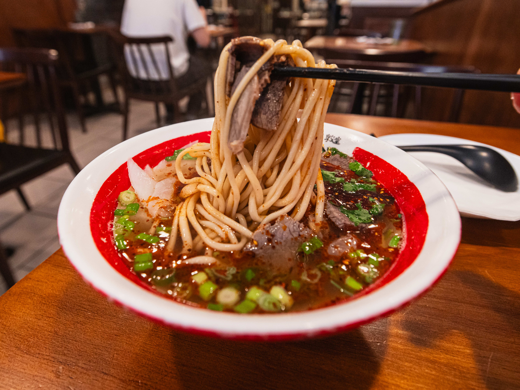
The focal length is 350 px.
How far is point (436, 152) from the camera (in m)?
0.319
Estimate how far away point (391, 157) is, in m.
0.259
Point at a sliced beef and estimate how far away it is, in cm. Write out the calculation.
Pixel: (255, 91)
Endpoints: (239, 152), (255, 37)
Size in the image = √((255 - 239)² + (152 - 37)²) = 116 px
True size ≈ 6.6 cm
Depth = focal length × true size / size in the image = 350 × 6.6 / 116 = 19.9 cm
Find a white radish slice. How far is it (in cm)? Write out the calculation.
Pixel: (140, 180)
Endpoints: (128, 158), (149, 196)
Size in the image = √((149 - 128)² + (196 - 158)²) = 43 px
True size ≈ 3.1 cm
Depth = focal length × true size / size in the image = 350 × 3.1 / 43 = 25.2 cm
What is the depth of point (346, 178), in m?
0.282
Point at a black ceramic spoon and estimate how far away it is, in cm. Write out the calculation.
Pixel: (477, 162)
Endpoints: (398, 146), (517, 178)
Size in the image = √((517 - 398)² + (178 - 146)²) = 123 px
True size ≈ 10.2 cm
Depth = focal length × true size / size in the image = 350 × 10.2 / 123 = 29.0 cm
